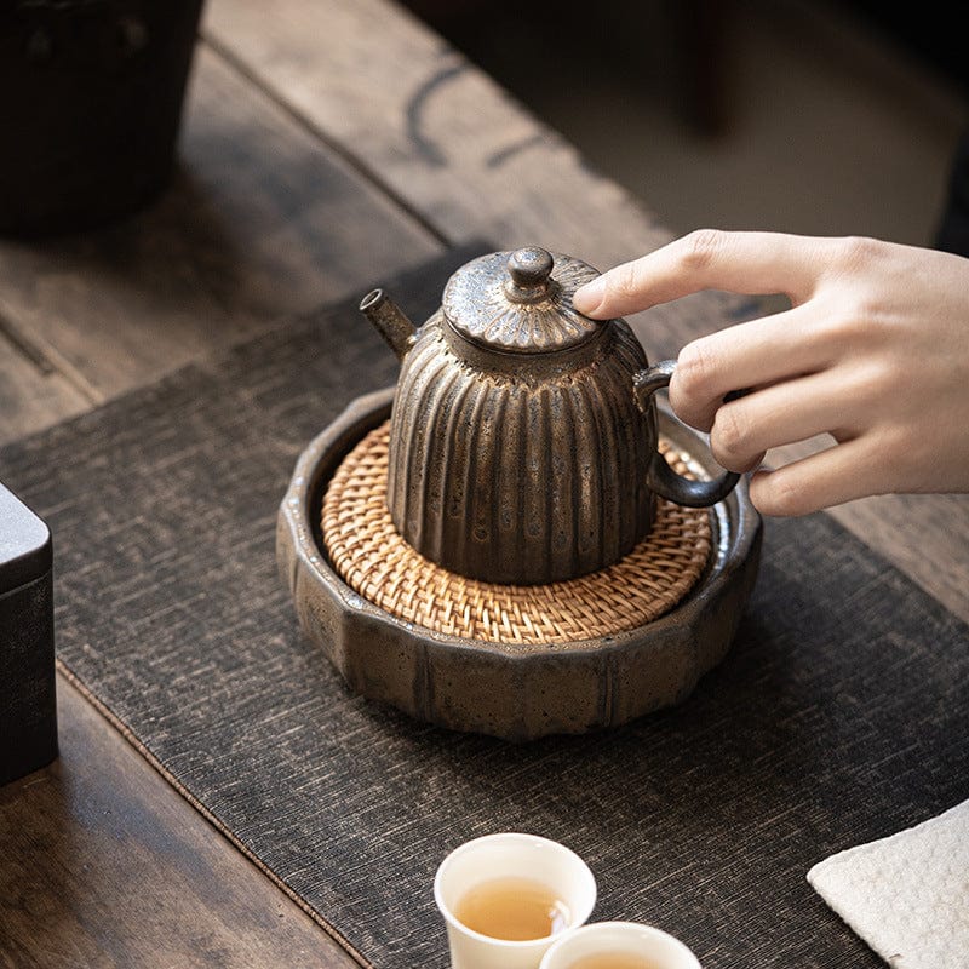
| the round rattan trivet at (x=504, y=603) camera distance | 33.7 in |
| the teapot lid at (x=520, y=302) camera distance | 32.7 in |
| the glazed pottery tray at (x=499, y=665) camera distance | 32.6 in |
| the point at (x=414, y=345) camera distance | 33.9 in |
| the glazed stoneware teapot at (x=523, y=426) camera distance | 32.6 in |
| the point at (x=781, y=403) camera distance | 31.6 in |
